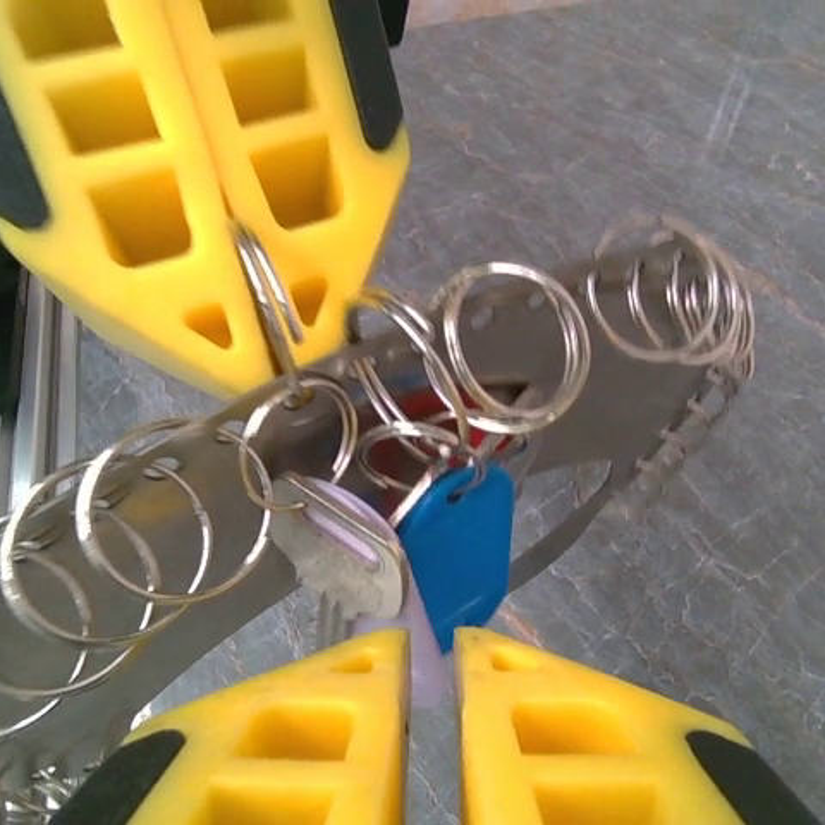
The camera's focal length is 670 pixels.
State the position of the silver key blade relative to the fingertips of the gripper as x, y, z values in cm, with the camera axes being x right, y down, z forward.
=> (-1.5, -1.5, 0.6)
